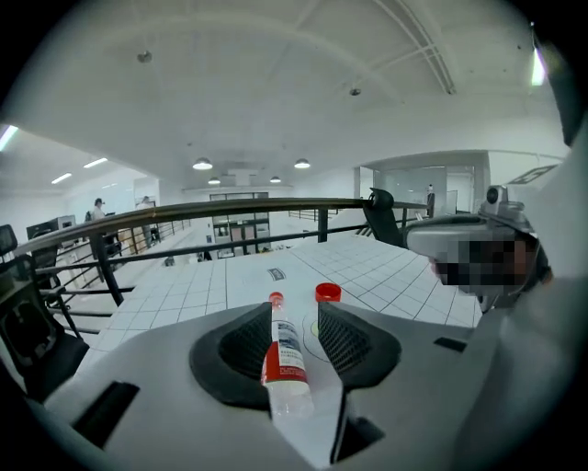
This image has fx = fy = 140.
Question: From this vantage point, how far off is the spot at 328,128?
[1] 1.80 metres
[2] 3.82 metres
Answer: [2] 3.82 metres

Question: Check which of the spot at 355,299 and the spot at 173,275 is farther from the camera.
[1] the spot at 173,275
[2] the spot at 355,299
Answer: [1] the spot at 173,275

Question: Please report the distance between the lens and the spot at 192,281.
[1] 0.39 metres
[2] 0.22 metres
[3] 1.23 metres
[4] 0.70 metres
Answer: [1] 0.39 metres

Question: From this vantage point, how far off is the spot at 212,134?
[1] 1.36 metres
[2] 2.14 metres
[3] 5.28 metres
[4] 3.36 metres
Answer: [4] 3.36 metres

